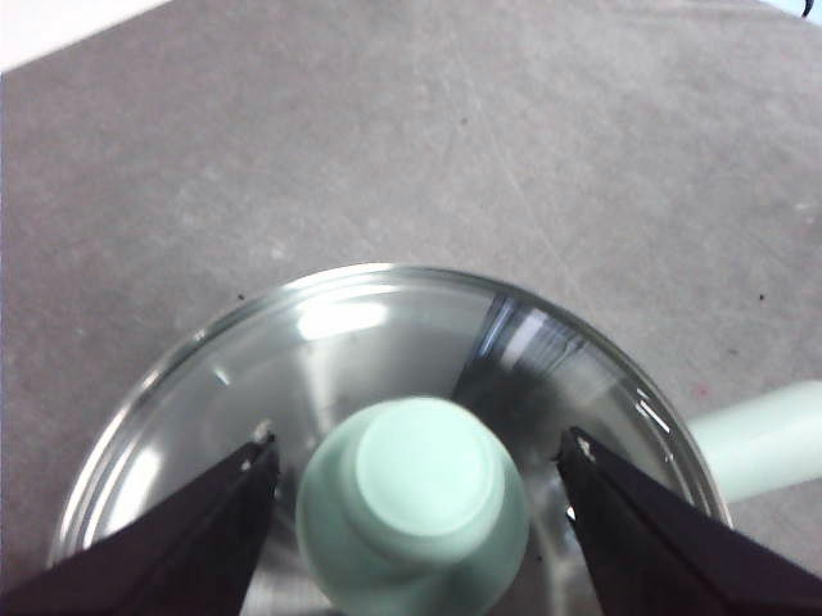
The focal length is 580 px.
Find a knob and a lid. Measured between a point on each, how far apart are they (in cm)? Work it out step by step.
Knob: pixel (419, 499), depth ≈ 10.4 cm
Lid: pixel (373, 334), depth ≈ 17.8 cm
Gap across the image ≈ 3.0 cm
Depth gap = 17.8 - 10.4 = 7.4 cm
Straight-line distance = sqrt(gap across the image^2 + depth gap^2) = sqrt(3.0^2 + 7.4^2) = 8.0 cm
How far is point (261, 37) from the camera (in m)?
0.493
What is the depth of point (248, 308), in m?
0.170
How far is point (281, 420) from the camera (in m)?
0.160
